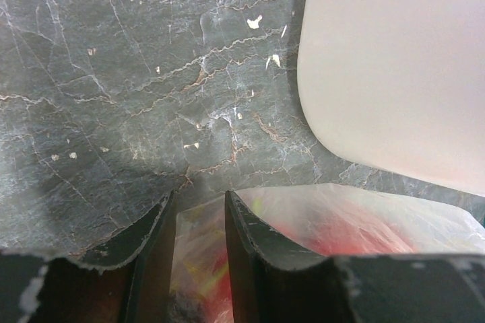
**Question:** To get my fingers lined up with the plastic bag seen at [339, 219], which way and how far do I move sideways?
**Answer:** 0.097 m right

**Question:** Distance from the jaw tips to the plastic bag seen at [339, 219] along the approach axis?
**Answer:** 0.018 m

